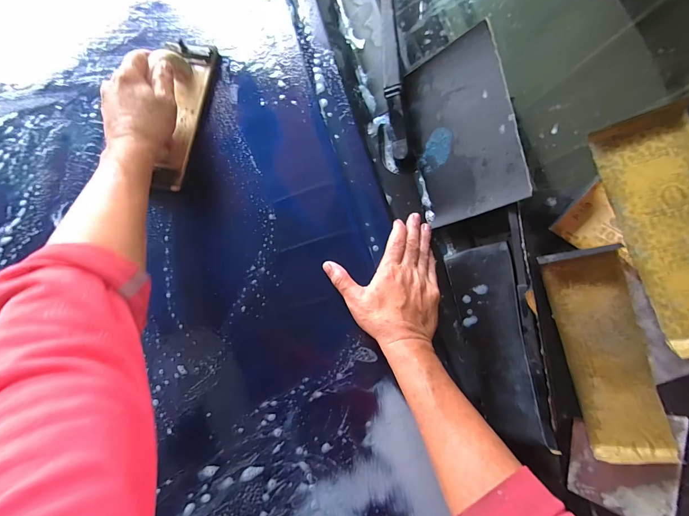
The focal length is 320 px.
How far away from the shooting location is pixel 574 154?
0.385 m

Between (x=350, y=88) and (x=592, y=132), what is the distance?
13.26 inches

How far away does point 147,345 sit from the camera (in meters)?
0.431

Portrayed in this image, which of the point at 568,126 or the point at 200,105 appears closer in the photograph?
the point at 568,126

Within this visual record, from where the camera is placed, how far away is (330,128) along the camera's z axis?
1.498 feet

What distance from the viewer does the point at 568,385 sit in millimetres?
388

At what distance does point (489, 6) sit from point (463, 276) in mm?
377

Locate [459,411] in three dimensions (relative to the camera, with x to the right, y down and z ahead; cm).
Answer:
(11.3, 15.0, 31.0)

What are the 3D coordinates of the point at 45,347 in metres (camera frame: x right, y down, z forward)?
(-0.198, 0.059, 0.209)

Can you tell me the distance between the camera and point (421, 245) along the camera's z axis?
433mm

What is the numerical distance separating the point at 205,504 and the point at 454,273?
1.469ft

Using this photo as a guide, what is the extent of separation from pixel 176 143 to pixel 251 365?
1.083ft

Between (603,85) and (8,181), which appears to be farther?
(8,181)

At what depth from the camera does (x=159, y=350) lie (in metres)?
0.431

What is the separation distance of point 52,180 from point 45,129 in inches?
3.51

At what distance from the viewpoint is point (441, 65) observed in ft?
1.448

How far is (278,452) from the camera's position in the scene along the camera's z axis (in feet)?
1.341

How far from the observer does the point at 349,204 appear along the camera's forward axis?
0.438 meters

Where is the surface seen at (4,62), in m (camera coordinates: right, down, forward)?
(-1.000, -0.575, 0.924)

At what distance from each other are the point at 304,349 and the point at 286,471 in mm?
153

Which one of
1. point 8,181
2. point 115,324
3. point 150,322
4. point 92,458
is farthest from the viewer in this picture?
point 8,181

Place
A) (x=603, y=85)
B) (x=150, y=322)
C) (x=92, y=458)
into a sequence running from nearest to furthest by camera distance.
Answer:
1. (x=92, y=458)
2. (x=603, y=85)
3. (x=150, y=322)

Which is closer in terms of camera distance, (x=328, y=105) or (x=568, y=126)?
(x=568, y=126)
